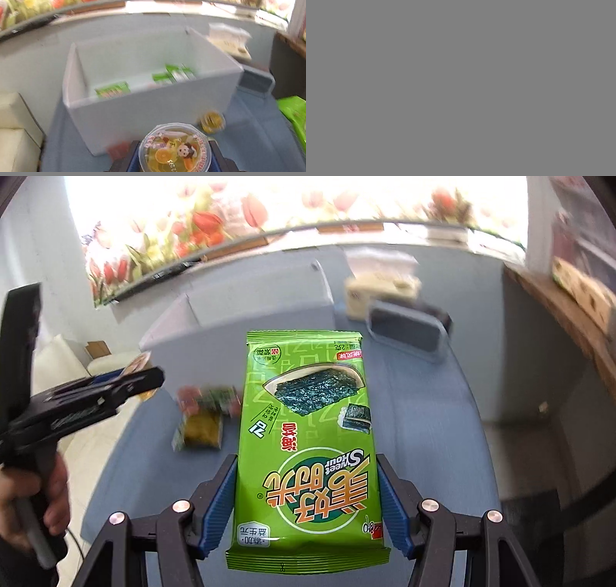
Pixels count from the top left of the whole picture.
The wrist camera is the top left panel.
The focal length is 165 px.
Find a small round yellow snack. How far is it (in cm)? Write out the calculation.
Position in the image: (212, 121)
Edge pixels: (201, 127), (223, 116)
Size in the image = √((223 - 201)² + (127 - 116)²) = 25 px
Actual size ≈ 4.7 cm
Distance = focal length · actual size / size in the image = 165 · 4.7 / 25 = 31.0 cm
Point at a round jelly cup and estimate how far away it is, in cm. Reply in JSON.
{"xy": [174, 155], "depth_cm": 9.9}
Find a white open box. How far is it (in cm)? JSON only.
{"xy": [150, 115], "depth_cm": 24.4}
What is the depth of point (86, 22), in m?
0.440
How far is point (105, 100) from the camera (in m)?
0.187
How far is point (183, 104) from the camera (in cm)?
26.2
